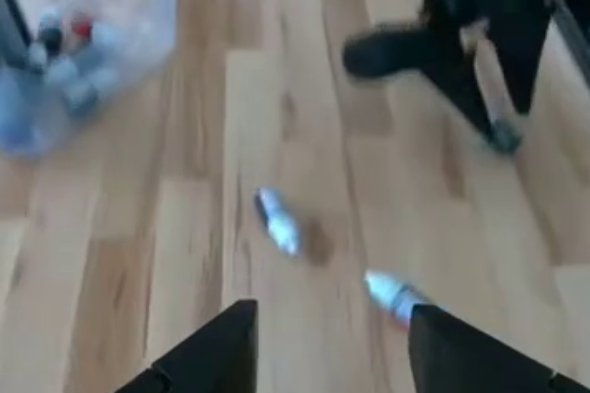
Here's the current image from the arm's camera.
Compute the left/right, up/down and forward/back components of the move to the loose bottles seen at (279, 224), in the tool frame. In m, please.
Left: 0.022 metres, down: 0.060 metres and forward: 0.244 metres.

